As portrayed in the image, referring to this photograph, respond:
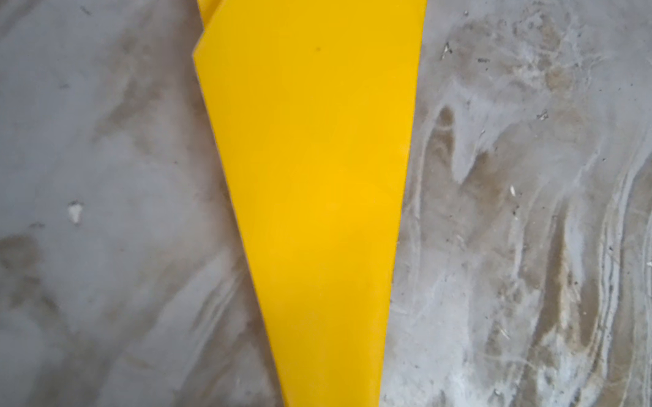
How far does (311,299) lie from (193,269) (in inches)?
1.09

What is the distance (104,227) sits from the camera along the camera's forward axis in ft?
0.29

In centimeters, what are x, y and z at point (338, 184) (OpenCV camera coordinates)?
(0.3, -0.3, 9.0)

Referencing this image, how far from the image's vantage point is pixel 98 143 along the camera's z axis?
92mm

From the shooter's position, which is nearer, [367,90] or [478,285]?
[367,90]

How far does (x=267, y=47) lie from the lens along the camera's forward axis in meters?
0.09

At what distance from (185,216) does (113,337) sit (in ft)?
0.09

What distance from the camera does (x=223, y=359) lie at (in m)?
0.09

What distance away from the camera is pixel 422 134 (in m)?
0.12

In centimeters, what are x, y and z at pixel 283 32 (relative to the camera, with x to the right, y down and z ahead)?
(-0.9, -3.4, 9.1)

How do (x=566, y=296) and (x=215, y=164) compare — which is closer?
(x=215, y=164)

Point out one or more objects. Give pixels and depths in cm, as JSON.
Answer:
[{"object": "plane", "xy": [319, 137], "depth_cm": 9.1}]

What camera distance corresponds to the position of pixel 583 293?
0.419 ft

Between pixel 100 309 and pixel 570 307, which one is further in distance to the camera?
pixel 570 307

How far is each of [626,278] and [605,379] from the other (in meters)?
0.03

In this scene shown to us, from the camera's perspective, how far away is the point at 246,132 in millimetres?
90

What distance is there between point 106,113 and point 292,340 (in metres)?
0.06

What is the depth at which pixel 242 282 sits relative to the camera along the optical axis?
3.78 inches
